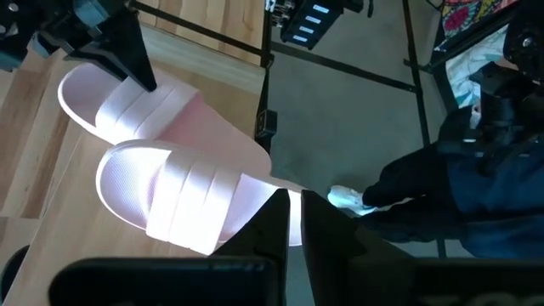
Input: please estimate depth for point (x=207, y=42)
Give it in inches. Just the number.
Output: 22.8
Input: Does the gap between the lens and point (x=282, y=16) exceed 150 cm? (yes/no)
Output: no
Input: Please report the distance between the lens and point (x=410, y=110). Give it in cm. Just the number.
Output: 199.7
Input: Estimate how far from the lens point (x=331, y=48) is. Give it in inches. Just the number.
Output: 74.2
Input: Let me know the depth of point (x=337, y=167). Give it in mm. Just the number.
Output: 1609
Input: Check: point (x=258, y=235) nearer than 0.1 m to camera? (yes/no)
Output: yes
